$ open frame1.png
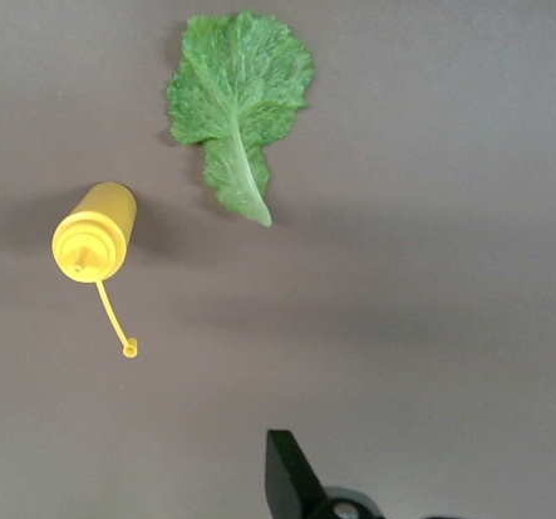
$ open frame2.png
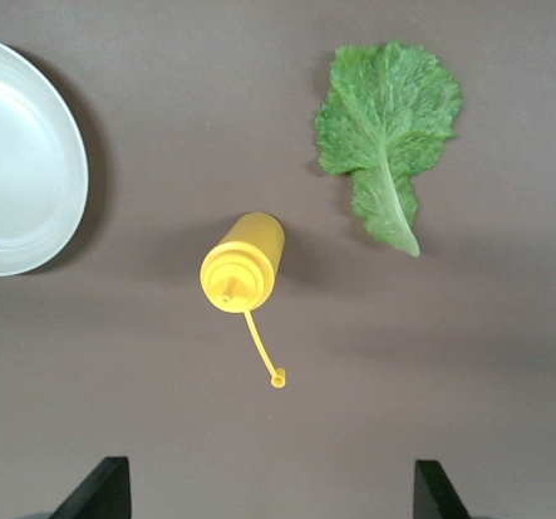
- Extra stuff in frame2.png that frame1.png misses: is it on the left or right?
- left
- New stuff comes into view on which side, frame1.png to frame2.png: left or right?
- left
